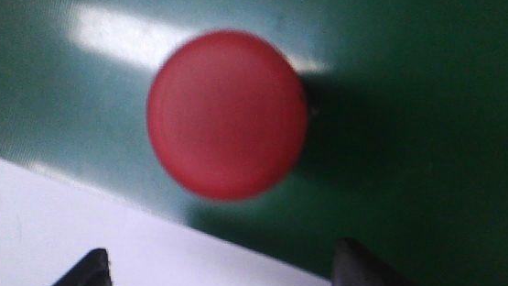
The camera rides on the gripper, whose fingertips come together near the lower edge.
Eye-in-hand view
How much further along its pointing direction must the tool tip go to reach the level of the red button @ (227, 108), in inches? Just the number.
0.2
